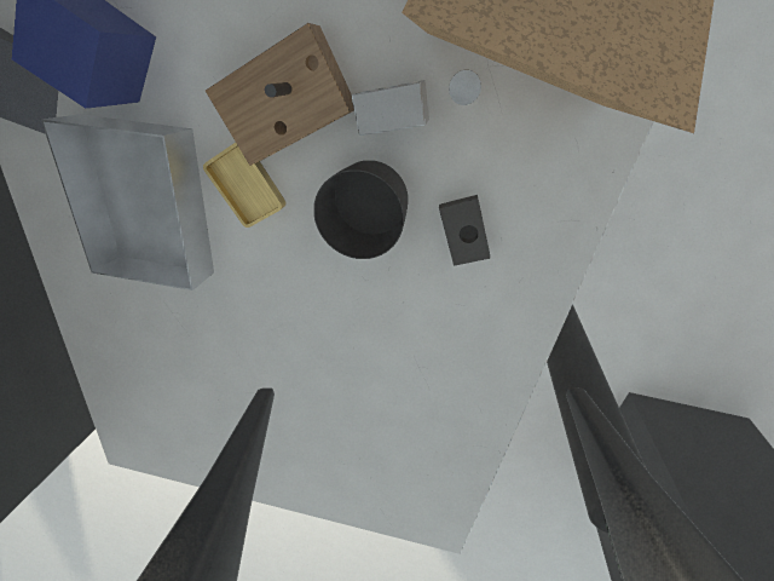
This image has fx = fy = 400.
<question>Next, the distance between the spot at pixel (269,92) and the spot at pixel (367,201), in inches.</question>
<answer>5.0</answer>
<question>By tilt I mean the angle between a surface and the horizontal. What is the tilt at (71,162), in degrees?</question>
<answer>90</answer>
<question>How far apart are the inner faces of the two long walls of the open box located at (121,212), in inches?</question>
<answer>4.6</answer>
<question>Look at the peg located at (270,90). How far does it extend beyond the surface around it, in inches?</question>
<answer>1.2</answer>
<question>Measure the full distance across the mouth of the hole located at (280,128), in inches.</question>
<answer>0.4</answer>
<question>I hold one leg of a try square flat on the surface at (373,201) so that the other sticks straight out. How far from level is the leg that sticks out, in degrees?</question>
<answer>90</answer>
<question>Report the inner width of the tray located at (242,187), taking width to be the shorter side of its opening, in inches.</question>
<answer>1.8</answer>
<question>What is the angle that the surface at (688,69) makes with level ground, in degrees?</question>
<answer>48</answer>
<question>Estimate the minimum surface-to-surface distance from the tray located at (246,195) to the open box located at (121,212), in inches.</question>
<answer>0.5</answer>
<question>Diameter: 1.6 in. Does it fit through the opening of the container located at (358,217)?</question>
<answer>yes</answer>
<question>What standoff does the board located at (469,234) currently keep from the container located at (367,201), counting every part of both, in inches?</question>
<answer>1.1</answer>
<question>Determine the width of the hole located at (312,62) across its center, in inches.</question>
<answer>0.4</answer>
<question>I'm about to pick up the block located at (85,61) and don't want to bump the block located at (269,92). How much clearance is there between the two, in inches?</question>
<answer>2.6</answer>
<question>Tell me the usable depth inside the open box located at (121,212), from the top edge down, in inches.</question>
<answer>1.6</answer>
